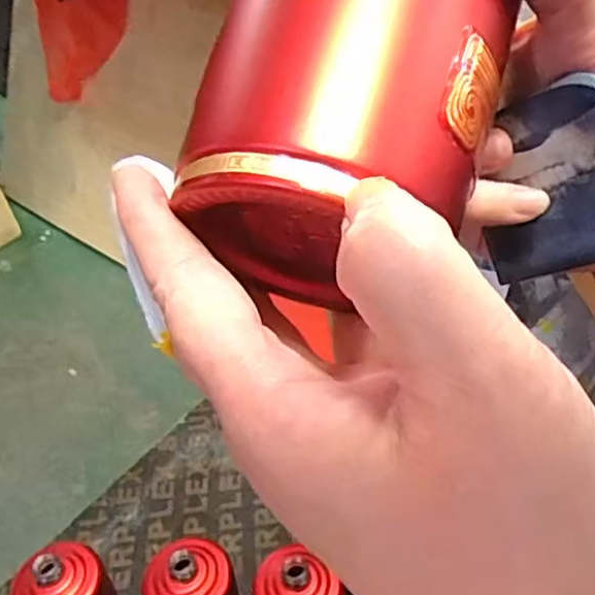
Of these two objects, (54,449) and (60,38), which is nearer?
(54,449)

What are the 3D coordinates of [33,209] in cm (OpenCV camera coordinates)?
(-62.2, -20.7, 162.6)

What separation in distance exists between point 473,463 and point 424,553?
0.018m

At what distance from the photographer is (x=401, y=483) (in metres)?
0.120

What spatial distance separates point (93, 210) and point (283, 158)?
1.337m

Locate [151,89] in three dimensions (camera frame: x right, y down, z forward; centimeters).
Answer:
(-27.8, -39.7, 130.3)

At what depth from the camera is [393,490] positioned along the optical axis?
0.120 meters

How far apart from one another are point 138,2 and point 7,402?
727 mm

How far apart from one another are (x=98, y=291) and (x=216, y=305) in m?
1.434

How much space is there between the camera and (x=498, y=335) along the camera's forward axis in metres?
0.118

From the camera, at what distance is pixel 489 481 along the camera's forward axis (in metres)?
0.116

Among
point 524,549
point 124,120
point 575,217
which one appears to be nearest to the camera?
point 524,549

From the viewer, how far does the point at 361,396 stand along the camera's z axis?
5.33 inches

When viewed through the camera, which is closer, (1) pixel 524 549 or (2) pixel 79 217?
(1) pixel 524 549

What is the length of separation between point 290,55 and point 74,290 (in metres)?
1.404

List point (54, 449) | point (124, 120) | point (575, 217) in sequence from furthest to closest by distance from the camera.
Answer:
point (124, 120) → point (54, 449) → point (575, 217)

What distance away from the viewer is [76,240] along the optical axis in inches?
60.45

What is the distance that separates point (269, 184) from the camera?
0.151 m

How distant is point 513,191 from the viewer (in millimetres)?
223

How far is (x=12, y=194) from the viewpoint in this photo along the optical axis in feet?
5.510

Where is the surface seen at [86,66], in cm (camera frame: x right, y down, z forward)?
(-44.1, -48.3, 143.6)

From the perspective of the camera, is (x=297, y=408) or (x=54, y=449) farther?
(x=54, y=449)

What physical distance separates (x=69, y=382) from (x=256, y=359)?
114.7 centimetres
